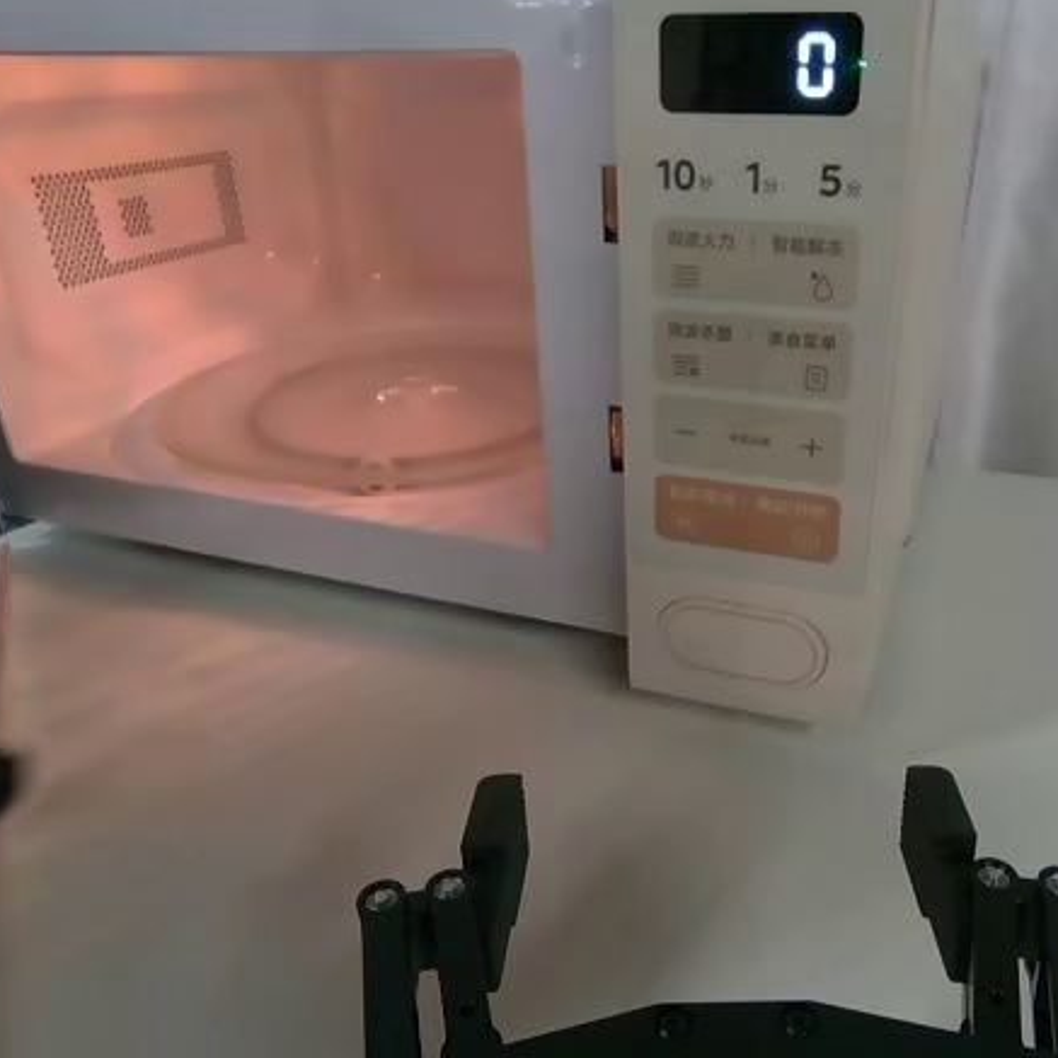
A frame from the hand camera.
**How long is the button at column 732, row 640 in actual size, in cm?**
5.6 centimetres

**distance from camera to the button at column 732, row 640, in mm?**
316 millimetres

